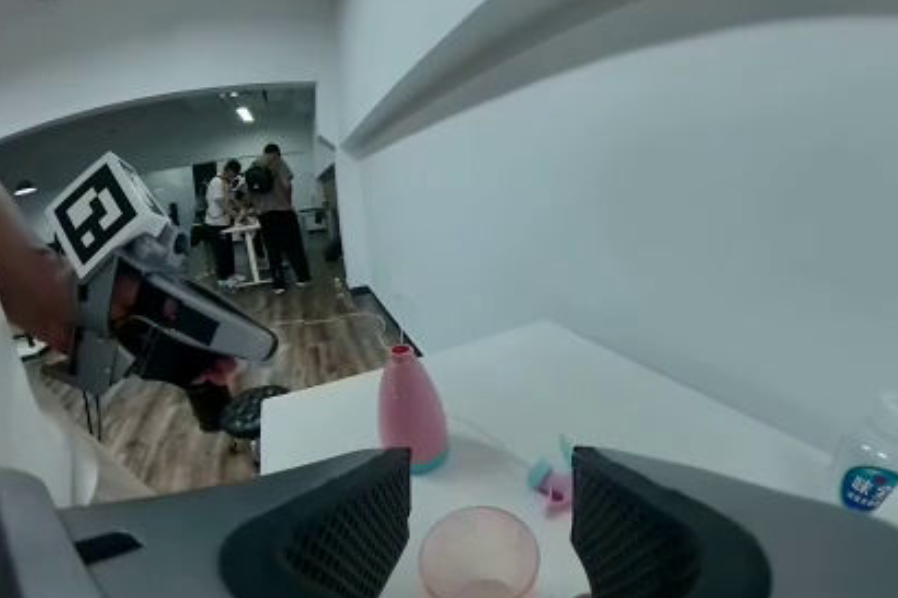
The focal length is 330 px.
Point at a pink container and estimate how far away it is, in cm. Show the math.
Location: (412, 412)
Edge pixels: (380, 409), (441, 409)
Apparent size = 441 - 380 = 61 px
Real size ≈ 6.7 cm
Depth = focal length × real size / apparent size = 330 × 6.7 / 61 = 36.2 cm
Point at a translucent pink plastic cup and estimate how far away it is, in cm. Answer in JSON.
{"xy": [480, 559], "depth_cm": 19.7}
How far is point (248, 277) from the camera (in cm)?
373.7
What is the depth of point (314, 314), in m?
2.797
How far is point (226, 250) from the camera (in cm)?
347.1
